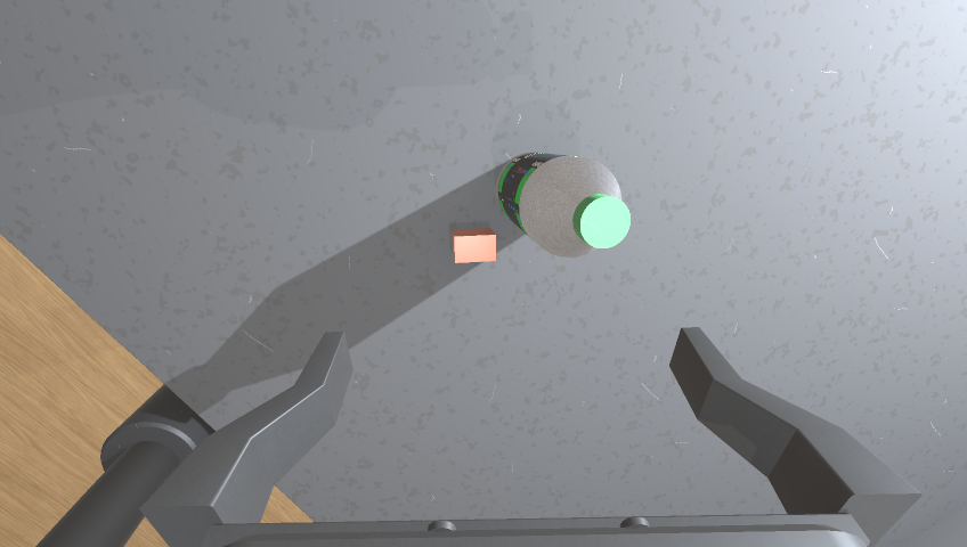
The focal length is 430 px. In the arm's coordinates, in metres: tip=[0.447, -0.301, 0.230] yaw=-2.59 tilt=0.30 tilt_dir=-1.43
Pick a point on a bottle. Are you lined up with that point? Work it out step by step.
Bottle: at (563, 202)
Spot straight below the gripper: (451, 206)
Offset right in the picture: about 0.061 m
Offset up in the picture: about 0.022 m
Picture right, in the arm's axes = (cos(yaw), sin(yaw)) = (cos(-2.59), sin(-2.59)) = (-0.852, -0.524)
Picture up, in the arm's axes = (-sin(yaw), cos(yaw)) = (0.524, -0.852)
Move = offset right * picture right + offset up * picture up = 0.061 * (-0.852, -0.524) + 0.022 * (0.524, -0.852) = (-0.040, -0.051) m
Goal = tip + move = (0.447, -0.301) + (-0.040, -0.051) = (0.407, -0.352) m
Length of the move = sqrt((-0.040)^2 + (-0.051)^2) = 0.065 m
Lined up (within 0.02 m)? 0.065 >= 0.02, so no
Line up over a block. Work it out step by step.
Block: at (473, 245)
Spot straight below the gripper: (451, 206)
Offset right in the picture: about 0.017 m
Offset up in the picture: about -0.031 m
Picture right, in the arm's axes = (cos(yaw), sin(yaw)) = (cos(-2.59), sin(-2.59)) = (-0.852, -0.524)
Picture up, in the arm's axes = (-sin(yaw), cos(yaw)) = (0.524, -0.852)
Move = offset right * picture right + offset up * picture up = 0.017 * (-0.852, -0.524) + (-0.031) * (0.524, -0.852) = (-0.031, 0.018) m
Goal = tip + move = (0.447, -0.301) + (-0.031, 0.018) = (0.416, -0.283) m
Length of the move = sqrt((-0.031)^2 + 0.018^2) = 0.036 m
Lined up already (within 0.02 m)? 0.036 >= 0.02, so no
